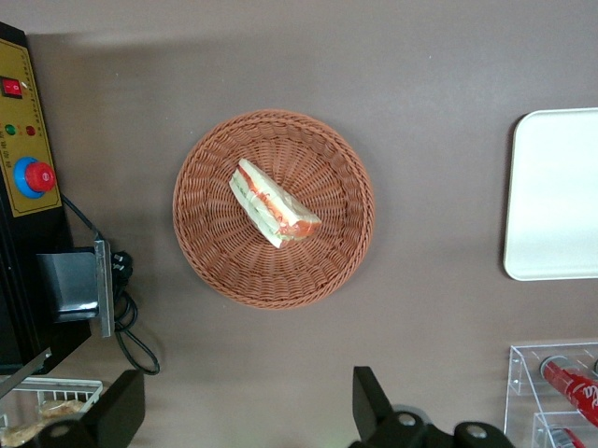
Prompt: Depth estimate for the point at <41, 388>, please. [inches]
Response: 24.8 in

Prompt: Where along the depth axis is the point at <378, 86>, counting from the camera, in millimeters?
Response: 538 mm

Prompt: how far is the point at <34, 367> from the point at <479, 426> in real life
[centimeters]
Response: 56.7 cm

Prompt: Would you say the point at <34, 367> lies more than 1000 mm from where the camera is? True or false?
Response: false

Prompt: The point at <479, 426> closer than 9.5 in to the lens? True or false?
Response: true

